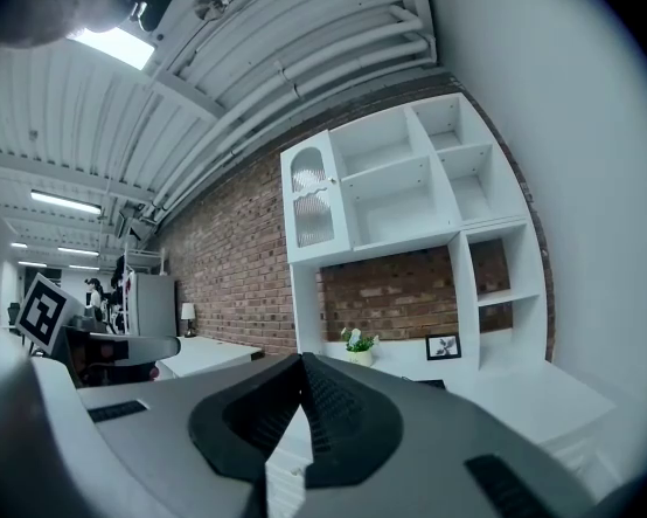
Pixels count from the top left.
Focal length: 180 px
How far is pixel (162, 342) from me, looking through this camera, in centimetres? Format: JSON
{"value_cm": 13.7}

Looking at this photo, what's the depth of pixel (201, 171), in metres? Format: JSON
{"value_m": 1.541}

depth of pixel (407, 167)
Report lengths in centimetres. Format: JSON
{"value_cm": 68.0}

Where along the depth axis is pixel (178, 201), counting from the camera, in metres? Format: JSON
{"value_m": 1.861}

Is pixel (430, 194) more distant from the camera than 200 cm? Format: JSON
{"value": false}

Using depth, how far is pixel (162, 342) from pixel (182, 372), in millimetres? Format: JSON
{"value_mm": 884}

